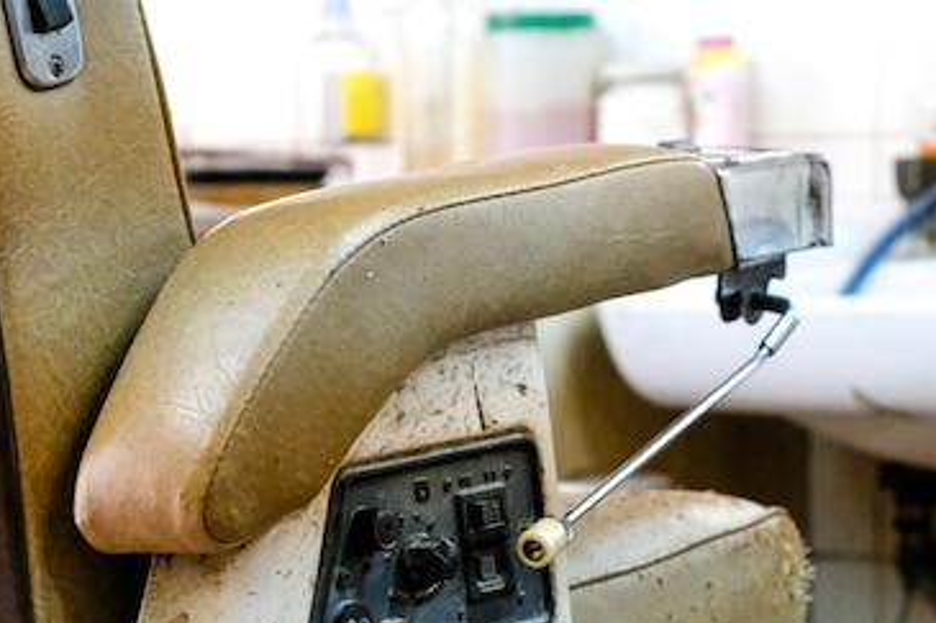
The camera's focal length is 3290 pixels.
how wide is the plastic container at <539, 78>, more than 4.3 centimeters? yes
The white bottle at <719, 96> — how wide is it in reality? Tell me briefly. Approximately 5 centimeters.
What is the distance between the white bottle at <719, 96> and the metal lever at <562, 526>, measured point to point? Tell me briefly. Roughly 119 centimeters in a straight line.
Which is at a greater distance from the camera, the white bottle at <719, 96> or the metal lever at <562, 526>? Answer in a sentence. The white bottle is the more distant one.
